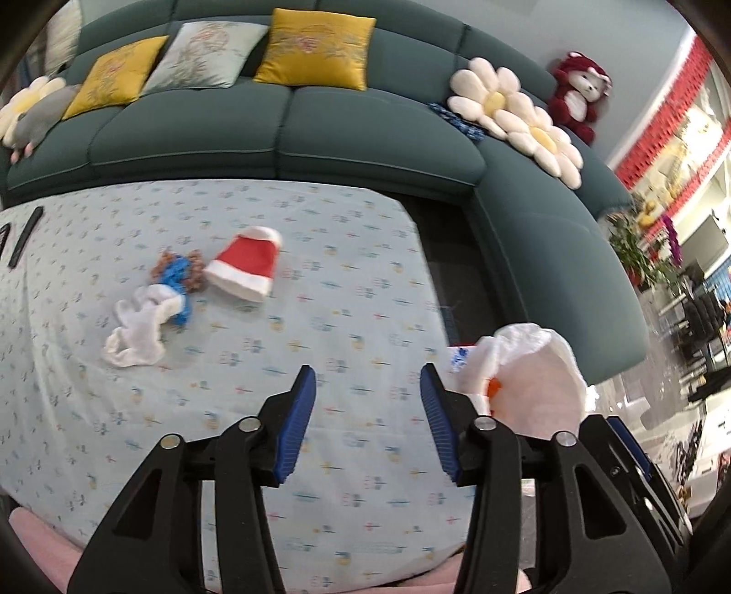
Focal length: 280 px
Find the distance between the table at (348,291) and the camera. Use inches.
14.4 in.
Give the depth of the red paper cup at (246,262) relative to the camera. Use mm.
311 mm.
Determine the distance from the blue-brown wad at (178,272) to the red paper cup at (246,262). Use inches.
3.4 in.
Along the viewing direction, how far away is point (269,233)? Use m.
0.321 m.
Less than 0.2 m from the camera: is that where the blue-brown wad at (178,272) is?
No.
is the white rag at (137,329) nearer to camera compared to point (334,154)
Yes.
